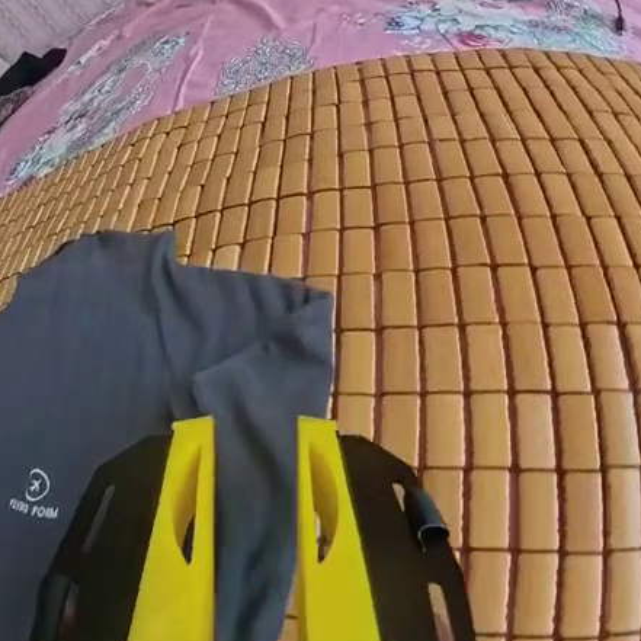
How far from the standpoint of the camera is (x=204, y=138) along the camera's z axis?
0.41m

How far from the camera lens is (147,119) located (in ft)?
1.58

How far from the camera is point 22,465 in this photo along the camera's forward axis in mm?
262

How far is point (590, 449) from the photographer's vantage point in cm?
18.2

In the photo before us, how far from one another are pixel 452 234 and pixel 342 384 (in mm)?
126

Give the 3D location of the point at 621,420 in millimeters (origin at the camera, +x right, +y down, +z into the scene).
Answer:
(164, 43, 185)

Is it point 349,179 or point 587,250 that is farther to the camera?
point 349,179

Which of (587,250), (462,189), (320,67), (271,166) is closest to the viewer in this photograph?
(587,250)

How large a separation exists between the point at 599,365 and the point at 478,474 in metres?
0.10

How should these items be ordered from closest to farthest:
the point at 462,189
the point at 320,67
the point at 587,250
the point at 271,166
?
the point at 587,250
the point at 462,189
the point at 271,166
the point at 320,67

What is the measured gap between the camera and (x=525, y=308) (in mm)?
230

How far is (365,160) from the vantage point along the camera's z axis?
12.69 inches

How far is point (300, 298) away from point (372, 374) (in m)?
0.07

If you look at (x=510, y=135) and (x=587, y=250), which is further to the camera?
(x=510, y=135)

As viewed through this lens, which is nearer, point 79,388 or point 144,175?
point 79,388

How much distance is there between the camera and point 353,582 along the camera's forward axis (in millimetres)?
63

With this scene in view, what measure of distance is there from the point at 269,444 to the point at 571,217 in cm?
24.9

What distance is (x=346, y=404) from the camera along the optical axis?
0.23m

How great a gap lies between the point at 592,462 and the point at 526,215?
6.44 inches

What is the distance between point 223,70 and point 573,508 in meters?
0.58

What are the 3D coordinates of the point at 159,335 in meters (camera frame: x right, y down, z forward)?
(-0.118, 0.008, 0.285)

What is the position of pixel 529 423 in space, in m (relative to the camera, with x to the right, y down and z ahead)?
(0.112, 0.048, 0.197)

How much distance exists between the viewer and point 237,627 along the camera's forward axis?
166mm
